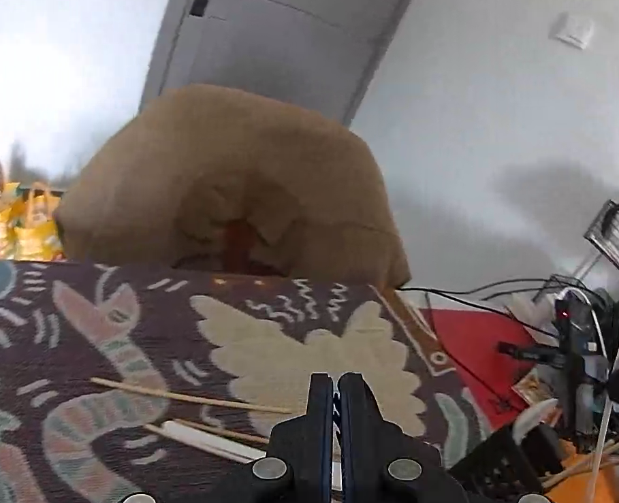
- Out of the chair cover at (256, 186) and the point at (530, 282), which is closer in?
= chair cover at (256, 186)
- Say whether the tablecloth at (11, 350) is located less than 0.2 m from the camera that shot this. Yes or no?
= No
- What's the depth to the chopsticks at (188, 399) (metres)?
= 0.354
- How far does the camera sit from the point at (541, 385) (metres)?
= 0.562
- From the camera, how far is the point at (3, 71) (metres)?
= 1.125
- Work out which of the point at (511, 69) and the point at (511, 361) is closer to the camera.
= point at (511, 361)
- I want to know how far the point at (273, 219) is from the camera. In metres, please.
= 0.670
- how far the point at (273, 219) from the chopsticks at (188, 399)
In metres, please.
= 0.370
